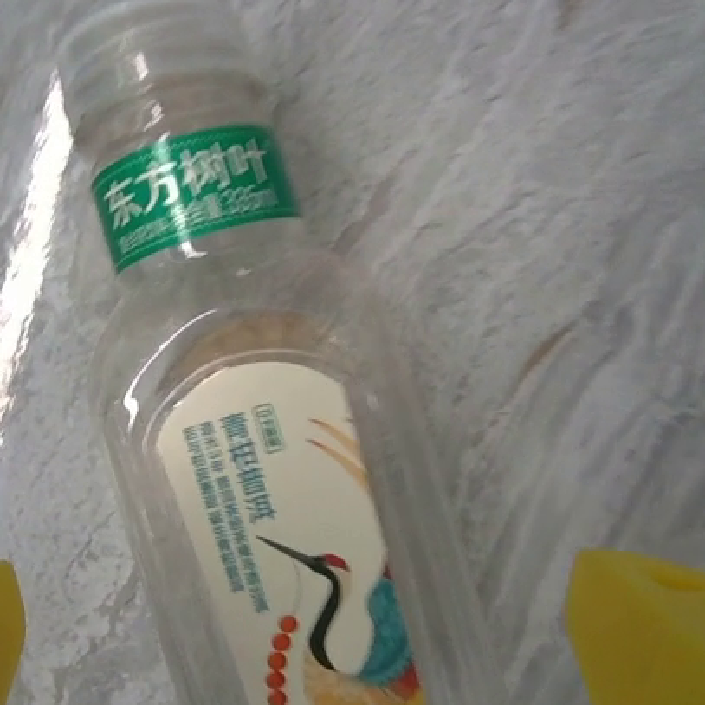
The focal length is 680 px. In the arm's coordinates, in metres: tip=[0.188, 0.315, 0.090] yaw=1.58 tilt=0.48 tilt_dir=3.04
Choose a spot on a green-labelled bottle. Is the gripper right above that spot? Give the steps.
Green-labelled bottle: at (252, 435)
Spot straight below the gripper: (287, 552)
Offset right in the picture ≈ -0.006 m
Offset up in the picture ≈ 0.018 m
Picture right, in the arm's axes = (cos(yaw), sin(yaw)) = (cos(1.58), sin(1.58)) = (-0.009, 1.000)
Picture up, in the arm's axes = (-sin(yaw), cos(yaw)) = (-1.000, -0.009)
Move = offset right × picture right + offset up × picture up = -0.006 × (-0.009, 1.000) + 0.018 × (-1.000, -0.009) = (-0.018, -0.006) m
Goal = tip + move = (0.188, 0.315) + (-0.018, -0.006) = (0.170, 0.309) m
Distance to move = √((-0.018)² + (-0.006)²) = 0.019 m
Lined up (within 0.02 m)? 0.019 < 0.02, so yes
